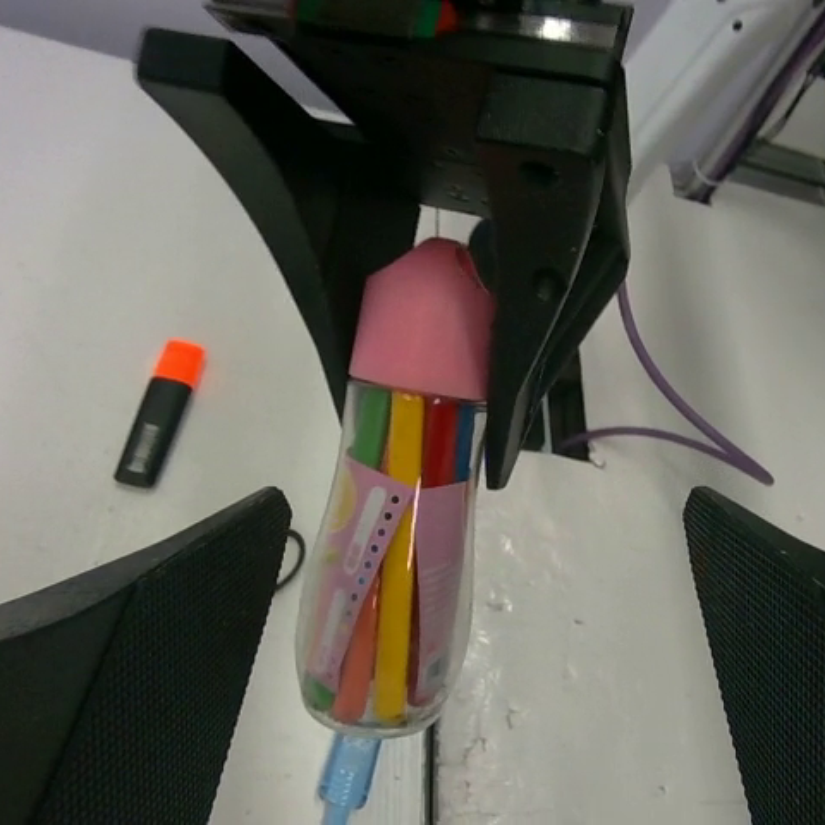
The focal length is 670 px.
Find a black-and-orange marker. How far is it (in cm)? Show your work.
Position in the image: (181, 365)
Endpoints: (131, 485), (190, 342)
Apparent size = √((190 − 131)² + (485 − 342)²) = 155 px
True size ≈ 10.6 cm
Depth = focal length × true size / apparent size = 670 × 10.6 / 155 = 45.8 cm
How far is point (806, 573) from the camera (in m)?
0.09
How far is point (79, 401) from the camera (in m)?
0.43
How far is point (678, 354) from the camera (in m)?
0.64
